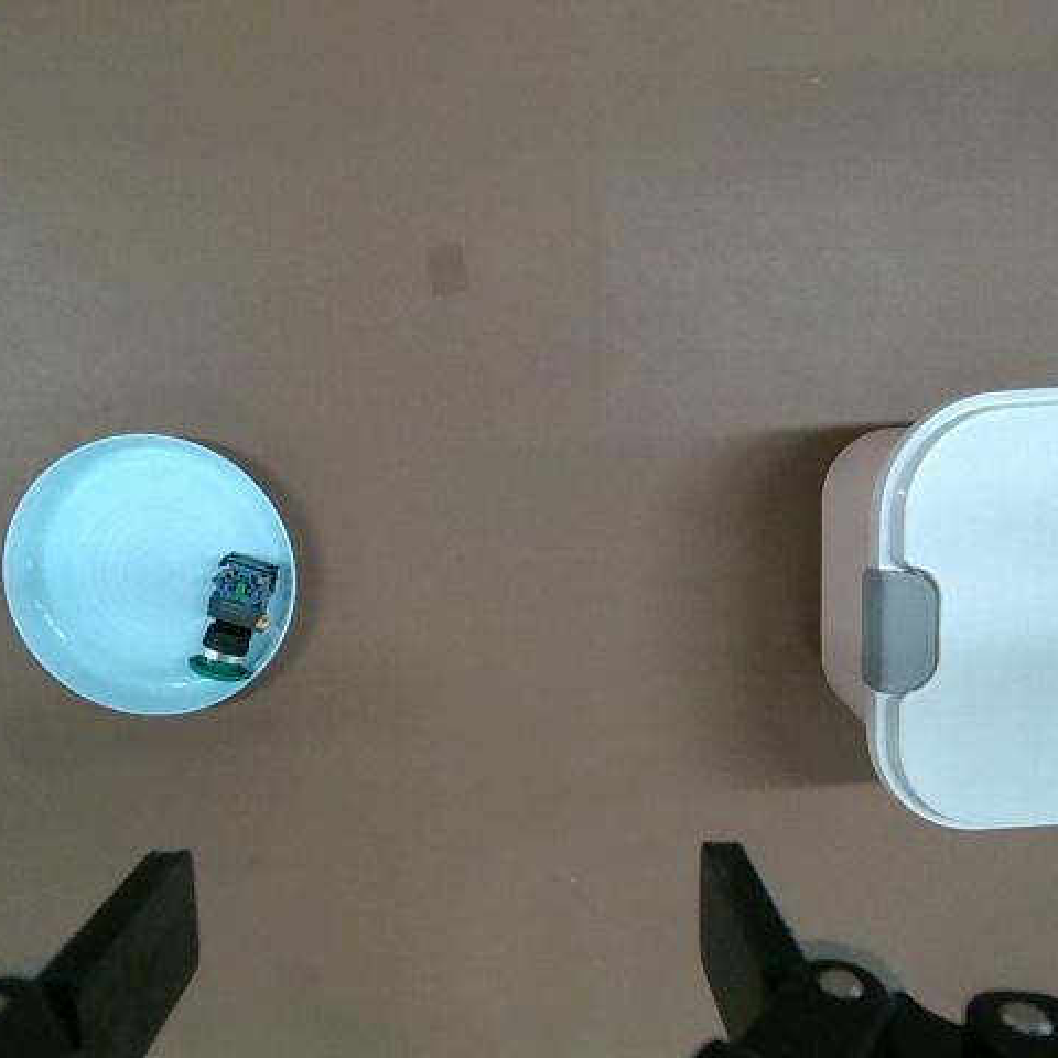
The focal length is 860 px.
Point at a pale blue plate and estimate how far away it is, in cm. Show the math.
Position in the image: (120, 534)
Edges: (51, 673), (248, 476)
Span in pixels = sqrt((248 - 51)^2 + (673 - 476)^2) = 279 px
Real span: about 18.4 cm
Distance = focal length * real span / span in pixels = 860 * 18.4 / 279 = 56.7 cm
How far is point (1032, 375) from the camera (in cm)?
57.8
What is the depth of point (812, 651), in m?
0.599
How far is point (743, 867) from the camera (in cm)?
13.6
